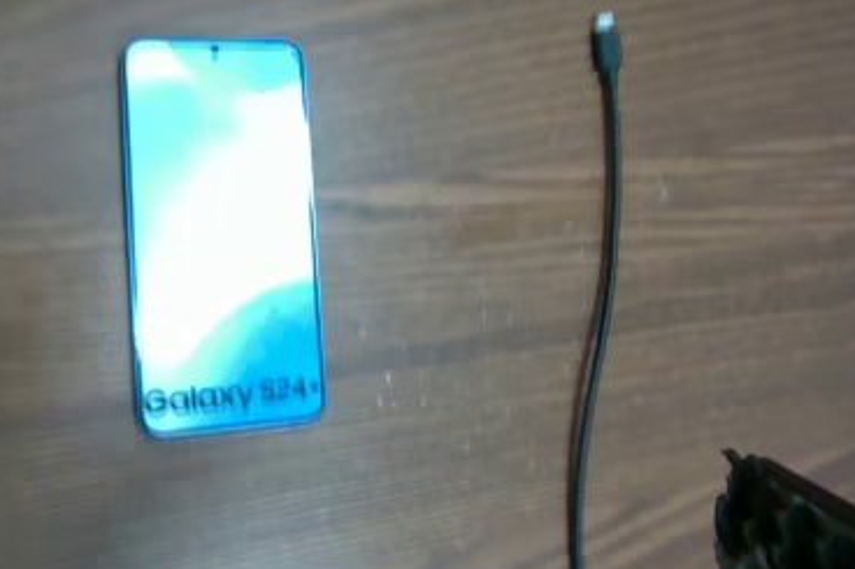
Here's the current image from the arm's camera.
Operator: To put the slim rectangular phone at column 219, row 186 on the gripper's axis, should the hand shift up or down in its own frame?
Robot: In the end effector's frame, the vertical direction toward the slim rectangular phone at column 219, row 186 is down.
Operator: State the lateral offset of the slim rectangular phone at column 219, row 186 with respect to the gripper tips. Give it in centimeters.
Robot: Measured left/right from the fingertips, the slim rectangular phone at column 219, row 186 sits 4.1 centimeters to the left.
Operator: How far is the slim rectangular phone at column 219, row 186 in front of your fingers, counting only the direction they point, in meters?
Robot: The fingertips would come level with the slim rectangular phone at column 219, row 186 after a forward move of 0.211 meters.
